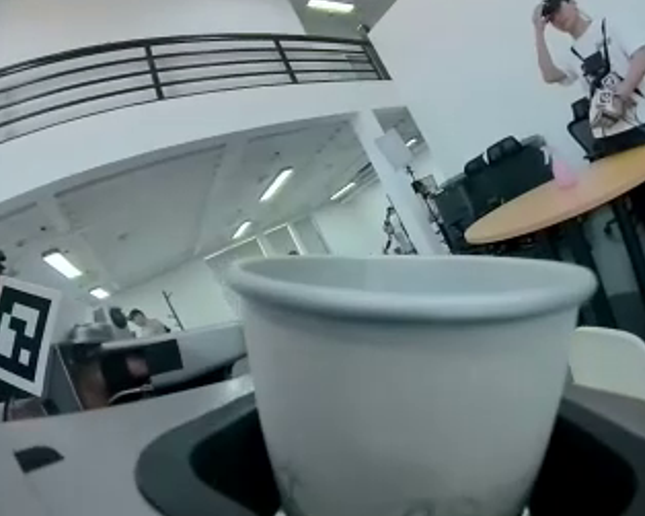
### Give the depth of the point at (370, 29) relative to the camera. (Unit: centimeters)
approximately 390.7 cm

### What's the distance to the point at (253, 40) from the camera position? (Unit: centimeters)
approximately 312.9 cm

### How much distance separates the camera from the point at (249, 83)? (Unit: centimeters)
approximately 321.5 cm

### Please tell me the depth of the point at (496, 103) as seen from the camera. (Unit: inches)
approximately 111.3 in

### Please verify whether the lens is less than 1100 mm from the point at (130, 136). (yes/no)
no

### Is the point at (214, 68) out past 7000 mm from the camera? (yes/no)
no

